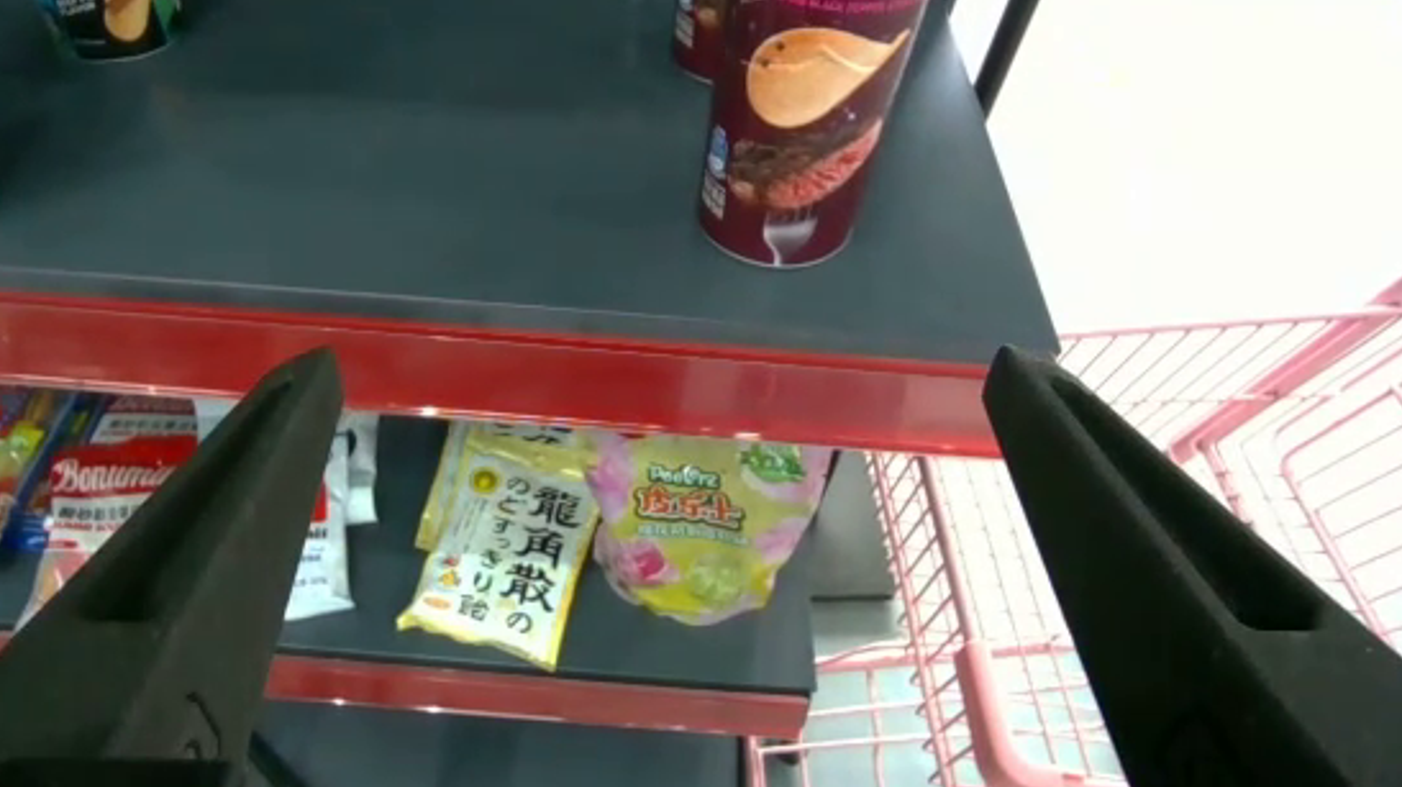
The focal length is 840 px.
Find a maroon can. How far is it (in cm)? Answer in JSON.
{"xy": [829, 3], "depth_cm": 25.7}
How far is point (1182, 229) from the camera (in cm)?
184.9
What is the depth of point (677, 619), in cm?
68.8
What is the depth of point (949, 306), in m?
0.329
